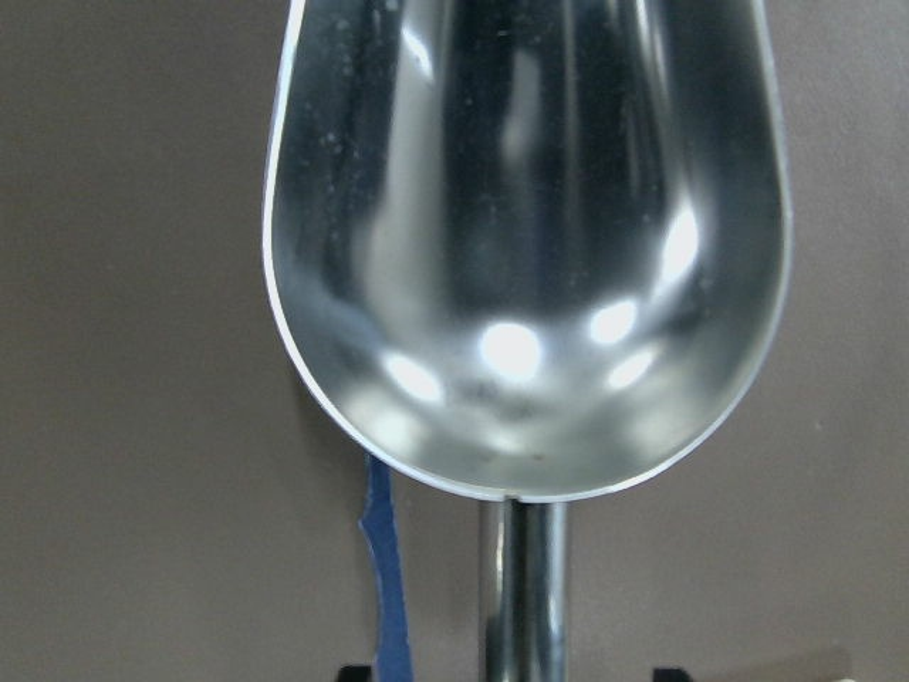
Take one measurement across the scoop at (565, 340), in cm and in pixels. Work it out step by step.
True size: about 10.3 cm
Endpoints: (283, 340), (770, 340)
Apparent size = 770 - 283 = 487 px
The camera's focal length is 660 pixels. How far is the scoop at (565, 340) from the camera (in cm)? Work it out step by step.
Distance from the camera = focal length * true size / apparent size = 660 * 10.3 / 487 = 14.0 cm
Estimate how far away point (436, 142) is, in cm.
14.2
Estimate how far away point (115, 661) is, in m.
0.180
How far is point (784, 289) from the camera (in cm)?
14.4
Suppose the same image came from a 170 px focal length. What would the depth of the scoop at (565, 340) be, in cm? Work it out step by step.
Distance from the camera = focal length * true size / apparent size = 170 * 10.3 / 487 = 3.6 cm
